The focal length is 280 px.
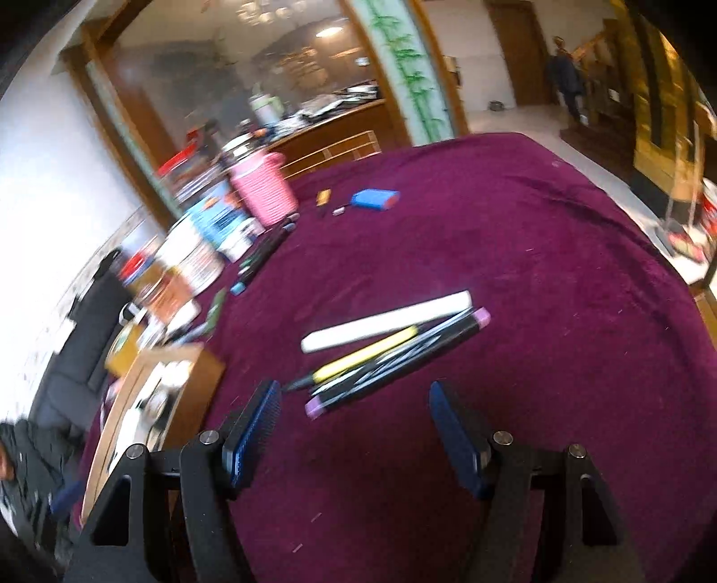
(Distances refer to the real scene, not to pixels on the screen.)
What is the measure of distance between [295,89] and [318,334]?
129.3cm

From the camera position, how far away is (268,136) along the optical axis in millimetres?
1010

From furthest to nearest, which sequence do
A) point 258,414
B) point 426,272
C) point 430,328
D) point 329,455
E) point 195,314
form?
point 195,314
point 426,272
point 430,328
point 329,455
point 258,414

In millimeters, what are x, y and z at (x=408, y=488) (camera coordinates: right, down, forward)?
(33, 111, 142)

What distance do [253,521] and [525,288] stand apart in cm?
29.2

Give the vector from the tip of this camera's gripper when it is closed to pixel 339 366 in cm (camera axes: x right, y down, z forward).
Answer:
(-1.3, 0.9, 8.7)

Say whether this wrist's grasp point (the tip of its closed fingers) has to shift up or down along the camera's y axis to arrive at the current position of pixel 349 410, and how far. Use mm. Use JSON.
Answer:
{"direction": "down", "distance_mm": 39}

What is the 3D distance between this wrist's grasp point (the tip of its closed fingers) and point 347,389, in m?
0.070

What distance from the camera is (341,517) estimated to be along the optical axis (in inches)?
5.59

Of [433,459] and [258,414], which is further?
[433,459]

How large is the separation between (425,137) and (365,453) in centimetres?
133.1

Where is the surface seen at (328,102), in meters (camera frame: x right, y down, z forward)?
(-0.110, -0.901, 0.956)

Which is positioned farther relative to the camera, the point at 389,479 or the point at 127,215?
the point at 127,215

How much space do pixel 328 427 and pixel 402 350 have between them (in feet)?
0.261

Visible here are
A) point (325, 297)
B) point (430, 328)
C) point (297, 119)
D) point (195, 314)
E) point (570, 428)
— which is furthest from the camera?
point (297, 119)

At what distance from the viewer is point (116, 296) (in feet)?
3.383

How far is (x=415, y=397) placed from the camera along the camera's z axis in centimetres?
18.4

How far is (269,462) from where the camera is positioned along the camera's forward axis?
0.187 metres

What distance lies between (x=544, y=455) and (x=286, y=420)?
19.3cm

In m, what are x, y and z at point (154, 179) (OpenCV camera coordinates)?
(-1.248, -0.812, 1.245)

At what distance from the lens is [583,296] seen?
0.563 ft

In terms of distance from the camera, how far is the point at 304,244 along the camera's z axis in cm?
39.9

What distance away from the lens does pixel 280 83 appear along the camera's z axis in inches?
36.86

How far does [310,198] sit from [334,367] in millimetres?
412

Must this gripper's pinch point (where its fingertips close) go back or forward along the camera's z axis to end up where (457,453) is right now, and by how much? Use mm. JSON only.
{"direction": "back", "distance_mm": 57}

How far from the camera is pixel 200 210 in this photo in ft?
1.406

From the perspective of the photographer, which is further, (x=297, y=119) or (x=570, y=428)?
(x=297, y=119)
